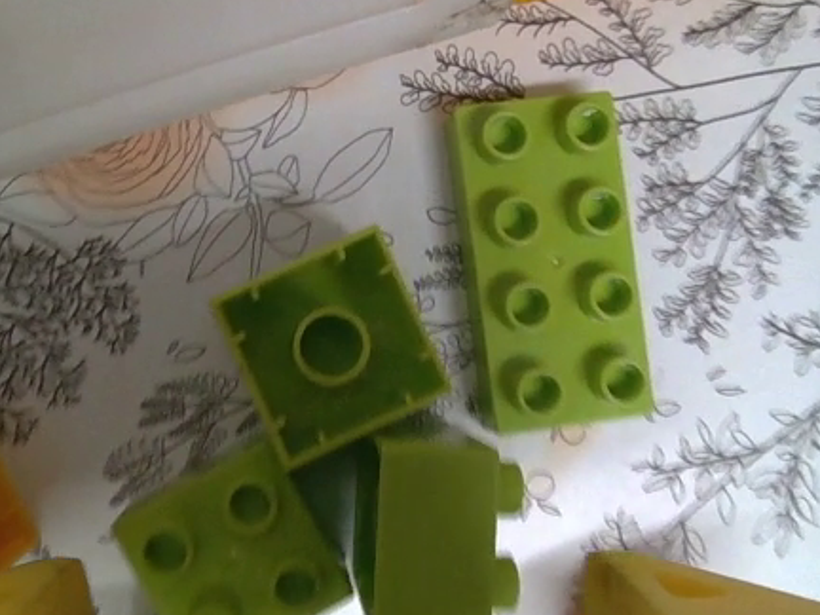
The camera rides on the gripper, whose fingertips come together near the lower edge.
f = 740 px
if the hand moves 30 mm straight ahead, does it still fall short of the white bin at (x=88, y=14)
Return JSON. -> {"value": true}
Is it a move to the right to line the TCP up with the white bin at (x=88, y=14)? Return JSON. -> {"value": false}
